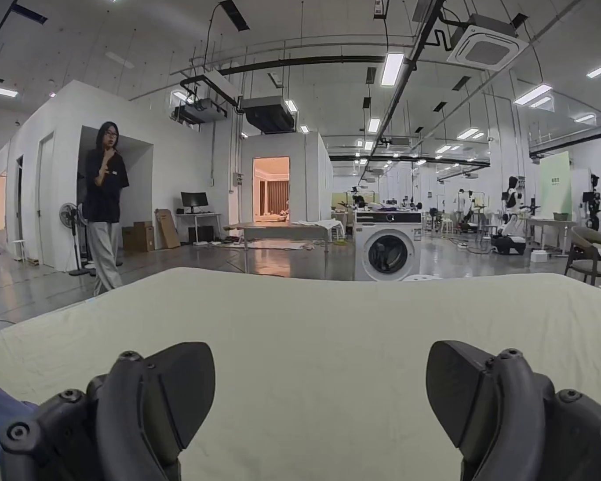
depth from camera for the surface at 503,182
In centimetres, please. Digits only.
526.0
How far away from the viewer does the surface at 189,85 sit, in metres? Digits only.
5.298
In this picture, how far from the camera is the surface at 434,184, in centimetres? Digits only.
733.3
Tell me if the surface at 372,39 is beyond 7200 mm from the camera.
No.
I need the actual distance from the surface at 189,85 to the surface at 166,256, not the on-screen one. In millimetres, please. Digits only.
4403
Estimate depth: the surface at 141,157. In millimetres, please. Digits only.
4781
